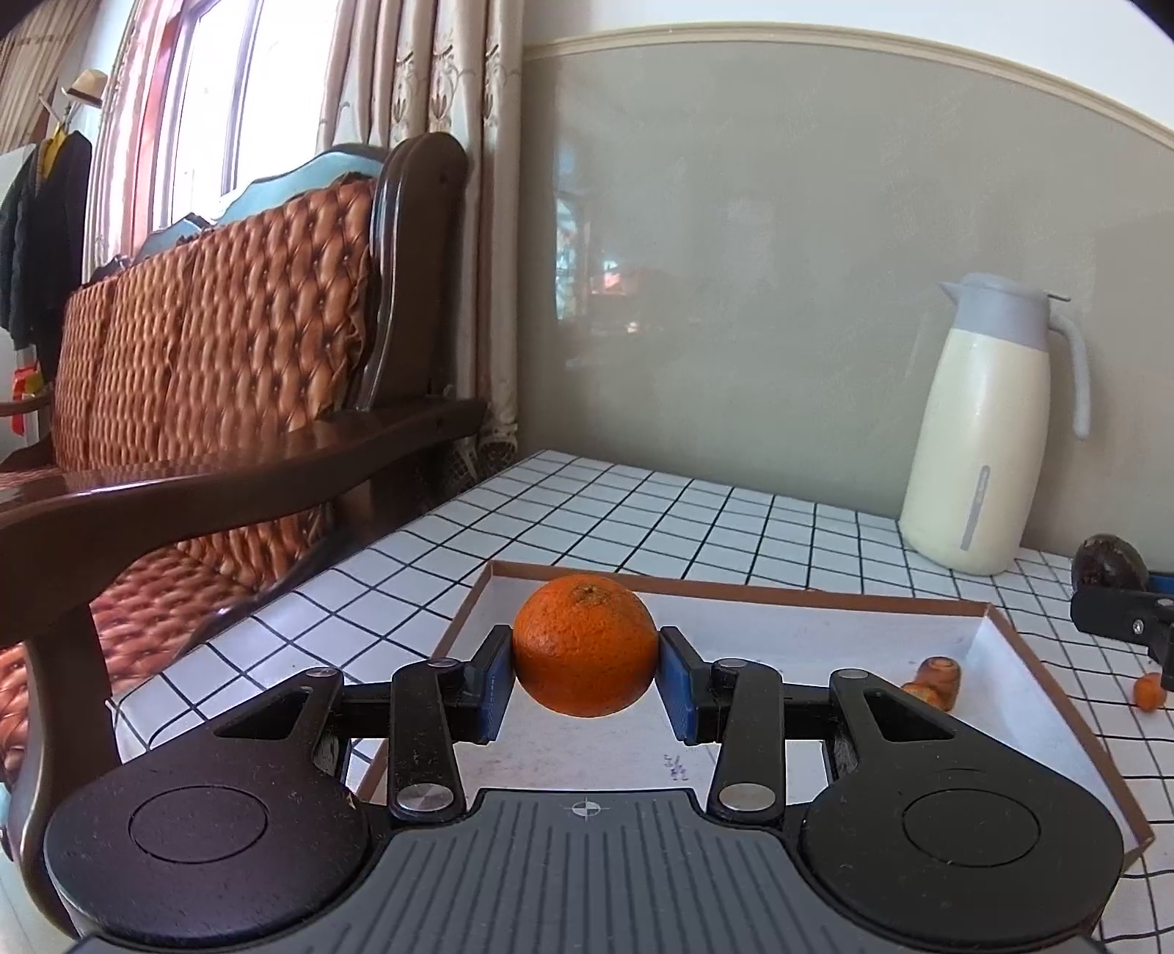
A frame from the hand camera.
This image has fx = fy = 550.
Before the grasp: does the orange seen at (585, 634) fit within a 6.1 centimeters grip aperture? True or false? true
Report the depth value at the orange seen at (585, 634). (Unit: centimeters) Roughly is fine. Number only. 13
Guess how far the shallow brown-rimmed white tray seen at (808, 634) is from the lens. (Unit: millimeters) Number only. 311
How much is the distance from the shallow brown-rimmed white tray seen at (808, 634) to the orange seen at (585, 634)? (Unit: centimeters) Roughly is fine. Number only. 23
